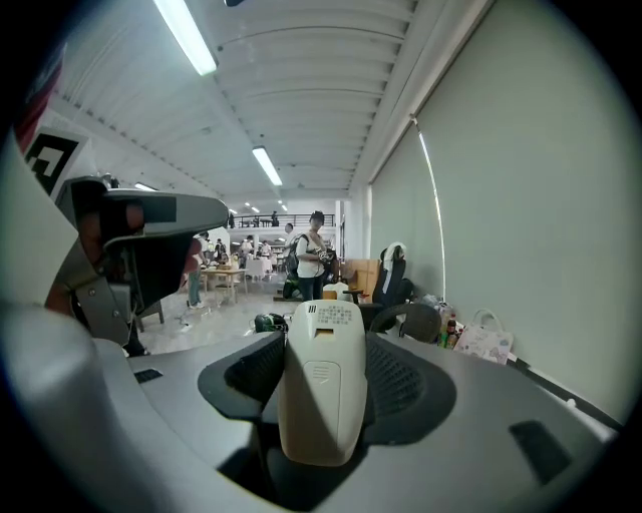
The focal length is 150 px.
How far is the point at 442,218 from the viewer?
1.156 m

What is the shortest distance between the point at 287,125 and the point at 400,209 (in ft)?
6.748

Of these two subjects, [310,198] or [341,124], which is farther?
[310,198]

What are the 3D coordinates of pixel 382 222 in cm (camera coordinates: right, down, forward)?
(96.9, -60.7, 241.7)

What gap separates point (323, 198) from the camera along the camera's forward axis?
3796 millimetres

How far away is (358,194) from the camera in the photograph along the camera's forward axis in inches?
121.58

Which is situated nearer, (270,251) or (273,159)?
(273,159)

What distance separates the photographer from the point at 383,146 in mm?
1834

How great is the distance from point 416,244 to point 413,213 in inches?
14.57

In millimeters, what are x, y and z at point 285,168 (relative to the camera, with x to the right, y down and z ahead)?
(-837, -1930, 2913)

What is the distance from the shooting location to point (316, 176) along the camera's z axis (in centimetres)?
323.4

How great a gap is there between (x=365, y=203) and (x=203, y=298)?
13.057 ft

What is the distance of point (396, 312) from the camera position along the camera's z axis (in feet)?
3.898

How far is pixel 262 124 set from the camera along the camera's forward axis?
173.0 centimetres

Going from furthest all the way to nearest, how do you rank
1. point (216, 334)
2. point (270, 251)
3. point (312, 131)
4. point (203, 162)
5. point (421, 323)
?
point (270, 251)
point (203, 162)
point (312, 131)
point (216, 334)
point (421, 323)

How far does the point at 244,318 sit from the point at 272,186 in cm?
302.5

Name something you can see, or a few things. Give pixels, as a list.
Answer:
- remote control (324, 381)

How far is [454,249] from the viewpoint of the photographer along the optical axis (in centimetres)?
103.9
